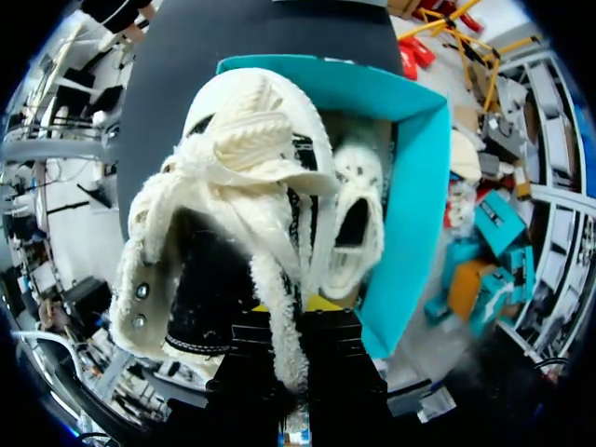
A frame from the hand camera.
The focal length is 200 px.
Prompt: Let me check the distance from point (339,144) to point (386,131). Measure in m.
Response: 0.105 m

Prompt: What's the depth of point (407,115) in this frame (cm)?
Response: Looks like 25.4 cm.

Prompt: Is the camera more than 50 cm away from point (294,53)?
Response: No.

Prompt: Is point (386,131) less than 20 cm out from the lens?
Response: No.

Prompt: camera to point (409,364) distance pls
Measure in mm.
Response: Somewhere near 916 mm.

